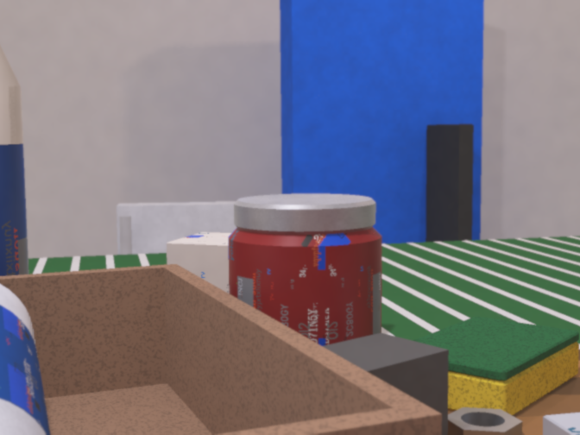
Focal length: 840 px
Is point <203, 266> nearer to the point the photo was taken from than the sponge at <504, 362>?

no

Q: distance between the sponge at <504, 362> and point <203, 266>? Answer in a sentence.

That's roughly 23.2 centimeters.

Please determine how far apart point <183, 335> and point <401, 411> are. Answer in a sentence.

They're about 24.4 centimeters apart.

